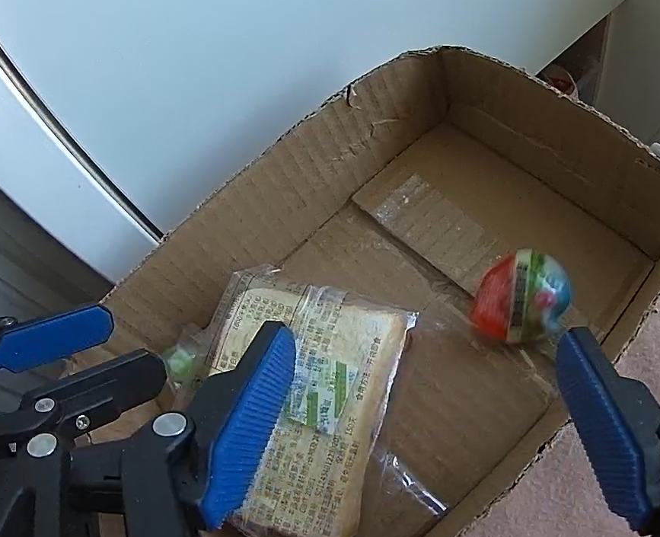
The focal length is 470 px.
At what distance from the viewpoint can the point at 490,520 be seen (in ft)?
0.57

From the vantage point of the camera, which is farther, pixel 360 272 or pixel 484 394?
pixel 360 272

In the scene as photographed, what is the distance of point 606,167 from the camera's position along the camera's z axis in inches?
7.27

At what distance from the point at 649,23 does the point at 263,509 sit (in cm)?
66.8

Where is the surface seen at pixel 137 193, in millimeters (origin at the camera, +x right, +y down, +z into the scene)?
(-111, -39, 249)

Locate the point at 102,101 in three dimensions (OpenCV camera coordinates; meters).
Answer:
(-0.116, -0.076, 0.201)

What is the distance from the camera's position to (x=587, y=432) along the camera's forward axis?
84 millimetres

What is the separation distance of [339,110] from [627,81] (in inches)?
22.55

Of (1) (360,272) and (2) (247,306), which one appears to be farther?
(1) (360,272)

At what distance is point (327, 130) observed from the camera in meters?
0.23

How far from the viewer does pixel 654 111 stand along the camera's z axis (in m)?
0.54

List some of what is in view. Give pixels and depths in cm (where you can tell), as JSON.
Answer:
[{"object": "open cardboard box", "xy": [275, 203], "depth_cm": 23.6}, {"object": "clear printed wrapper", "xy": [336, 417]}, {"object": "round red-and-green sweet", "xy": [522, 298], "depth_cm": 18.3}, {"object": "small green candy", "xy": [183, 359], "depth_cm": 23.7}]

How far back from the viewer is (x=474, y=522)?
0.12 meters

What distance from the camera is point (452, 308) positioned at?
217 mm

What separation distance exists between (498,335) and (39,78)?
0.781 ft

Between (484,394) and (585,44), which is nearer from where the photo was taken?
(484,394)

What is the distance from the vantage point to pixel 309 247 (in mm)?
259

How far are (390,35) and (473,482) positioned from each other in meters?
0.27
